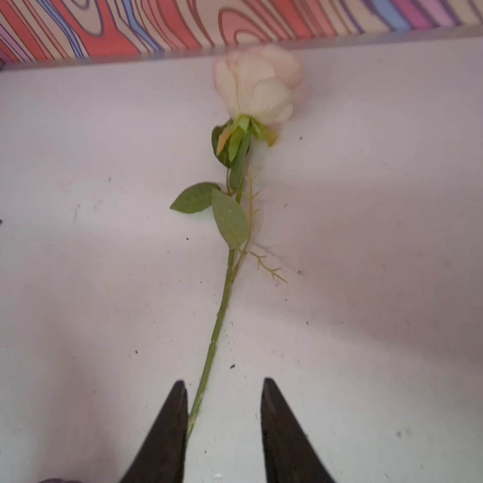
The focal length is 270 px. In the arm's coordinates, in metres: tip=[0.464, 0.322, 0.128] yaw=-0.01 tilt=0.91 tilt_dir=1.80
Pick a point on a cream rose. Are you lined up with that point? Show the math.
Cream rose: pixel (256, 81)
Going straight down, the gripper lands at: (262, 378)
Offset right in the image ≈ 0.019 m (measured in the arm's xy plane; from this camera angle, the point appears left of the landing spot)
Offset up in the image ≈ 0.205 m
Image right, in the arm's axes = (cos(yaw), sin(yaw)) = (cos(-0.01), sin(-0.01)) = (1.000, -0.010)
Image up, in the arm's axes = (-sin(yaw), cos(yaw)) = (0.010, 1.000)
Move = offset right · image right + offset up · image up = 0.019 · (1.000, -0.010) + 0.205 · (0.010, 1.000) = (0.021, 0.205) m
New position = tip + move = (0.464, 0.322) + (0.021, 0.205) = (0.485, 0.527) m
Distance to move = √(0.021² + 0.205²) = 0.206 m
Lined up (within 0.02 m)? 0.206 ≥ 0.02, so no
